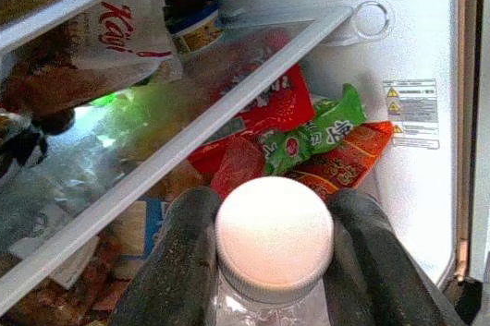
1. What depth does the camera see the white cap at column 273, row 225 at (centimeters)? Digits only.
8.5
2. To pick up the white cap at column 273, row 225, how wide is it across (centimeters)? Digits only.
2.6
